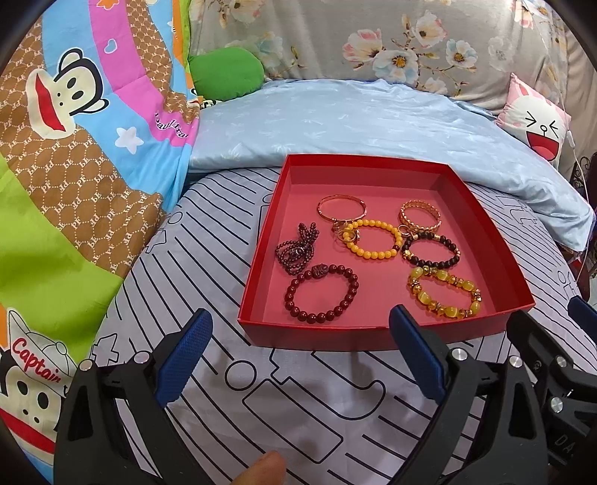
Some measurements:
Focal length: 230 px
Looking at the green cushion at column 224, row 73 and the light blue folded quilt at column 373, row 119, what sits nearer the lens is the light blue folded quilt.
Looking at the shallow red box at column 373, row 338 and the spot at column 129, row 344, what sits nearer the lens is the shallow red box at column 373, row 338.
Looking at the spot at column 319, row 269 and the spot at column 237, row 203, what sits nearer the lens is the spot at column 319, row 269.
